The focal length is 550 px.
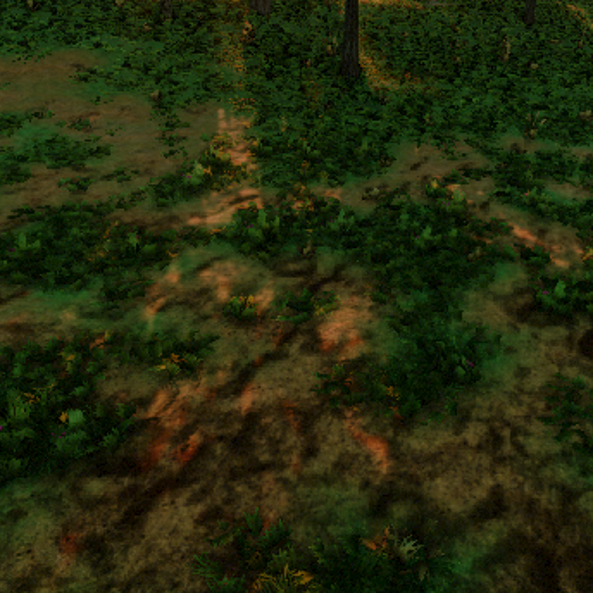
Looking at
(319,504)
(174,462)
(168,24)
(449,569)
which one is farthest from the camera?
(168,24)

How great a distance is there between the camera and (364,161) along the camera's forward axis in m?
13.6

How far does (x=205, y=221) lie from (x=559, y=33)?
19.4m

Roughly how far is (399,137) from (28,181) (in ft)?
30.5

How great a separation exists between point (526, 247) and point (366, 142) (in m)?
6.69

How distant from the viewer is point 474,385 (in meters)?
7.07

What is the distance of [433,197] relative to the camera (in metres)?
12.0

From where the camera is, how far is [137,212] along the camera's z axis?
1191 cm

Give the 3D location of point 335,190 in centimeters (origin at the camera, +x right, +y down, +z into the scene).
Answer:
(95, -251, 1269)

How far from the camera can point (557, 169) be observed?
13369 mm

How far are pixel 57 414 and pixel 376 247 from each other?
227 inches

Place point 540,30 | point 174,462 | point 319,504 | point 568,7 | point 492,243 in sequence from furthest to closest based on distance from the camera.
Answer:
point 568,7 > point 540,30 > point 492,243 > point 174,462 > point 319,504

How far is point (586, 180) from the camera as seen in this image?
12631mm

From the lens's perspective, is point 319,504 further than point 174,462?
No

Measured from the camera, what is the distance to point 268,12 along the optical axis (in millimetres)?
21877

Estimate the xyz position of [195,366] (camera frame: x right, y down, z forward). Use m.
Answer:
(-1.26, 0.87, 7.64)

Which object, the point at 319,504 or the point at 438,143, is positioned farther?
the point at 438,143

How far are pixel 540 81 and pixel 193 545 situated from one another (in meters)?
18.7

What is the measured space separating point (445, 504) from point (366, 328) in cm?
300

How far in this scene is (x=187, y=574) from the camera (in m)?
5.43

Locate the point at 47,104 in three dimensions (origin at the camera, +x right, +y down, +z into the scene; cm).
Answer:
(-698, -557, 1634)

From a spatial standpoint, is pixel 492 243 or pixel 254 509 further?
pixel 492 243

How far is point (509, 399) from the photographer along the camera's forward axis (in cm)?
682
